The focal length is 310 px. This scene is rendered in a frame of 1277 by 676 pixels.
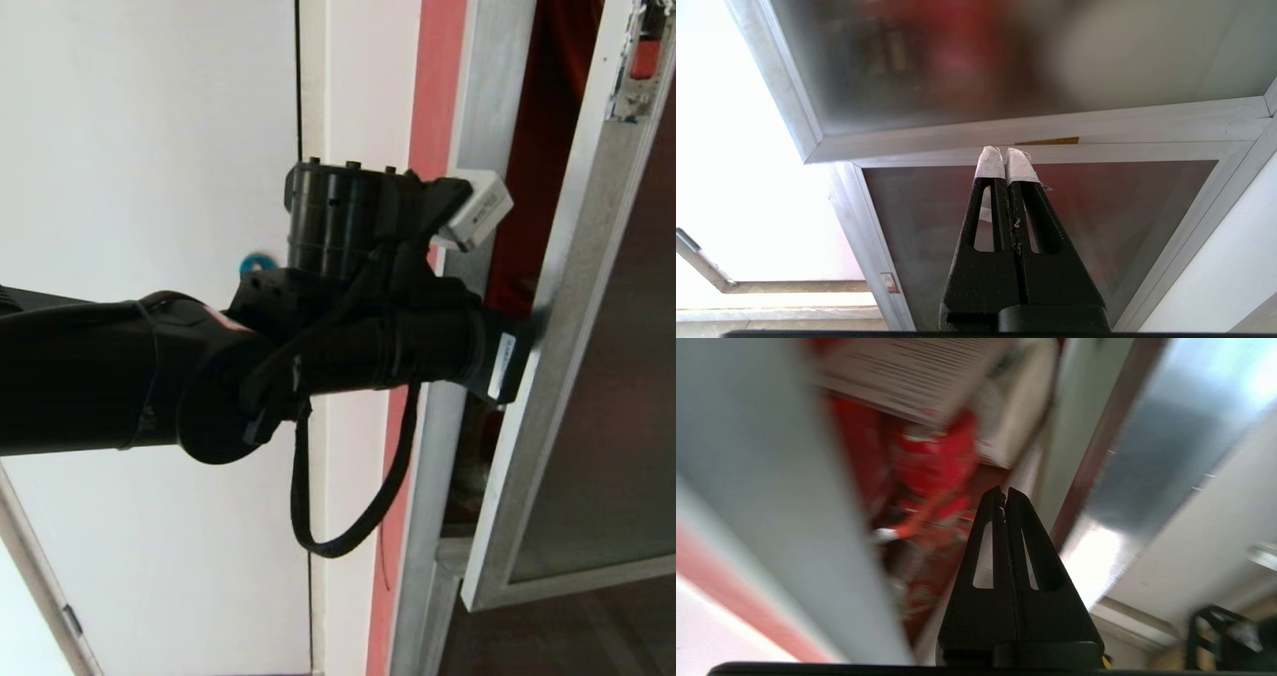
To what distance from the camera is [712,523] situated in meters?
0.099

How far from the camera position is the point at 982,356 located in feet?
1.061

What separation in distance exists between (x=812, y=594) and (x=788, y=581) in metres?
0.022

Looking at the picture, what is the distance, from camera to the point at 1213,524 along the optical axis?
82.7 centimetres

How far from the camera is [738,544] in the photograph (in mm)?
110

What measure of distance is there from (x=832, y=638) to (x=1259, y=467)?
0.900 meters

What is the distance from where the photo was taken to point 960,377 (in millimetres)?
291

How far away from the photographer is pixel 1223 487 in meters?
0.742

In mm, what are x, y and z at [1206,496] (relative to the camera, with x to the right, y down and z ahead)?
(591, -29, 784)

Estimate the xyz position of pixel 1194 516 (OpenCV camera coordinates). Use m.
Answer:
(0.595, 0.022, 0.834)

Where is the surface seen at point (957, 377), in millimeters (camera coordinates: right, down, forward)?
(-18, -124, 290)

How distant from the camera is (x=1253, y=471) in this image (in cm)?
69.7

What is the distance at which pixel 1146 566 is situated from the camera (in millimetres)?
1037

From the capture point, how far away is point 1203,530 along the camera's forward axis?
846 millimetres

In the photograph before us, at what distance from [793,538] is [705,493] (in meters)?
0.041
